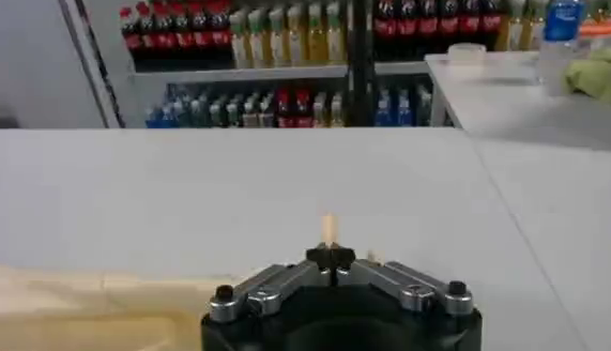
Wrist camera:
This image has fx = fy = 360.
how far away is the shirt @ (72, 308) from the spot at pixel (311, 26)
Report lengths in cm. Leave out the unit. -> 120.2
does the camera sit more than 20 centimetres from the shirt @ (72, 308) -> Yes.
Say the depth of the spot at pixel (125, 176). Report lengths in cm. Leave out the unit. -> 54.1
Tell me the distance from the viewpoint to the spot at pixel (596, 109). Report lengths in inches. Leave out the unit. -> 24.9
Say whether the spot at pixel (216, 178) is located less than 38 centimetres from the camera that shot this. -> No.
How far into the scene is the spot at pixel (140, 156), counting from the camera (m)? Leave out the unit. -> 0.595
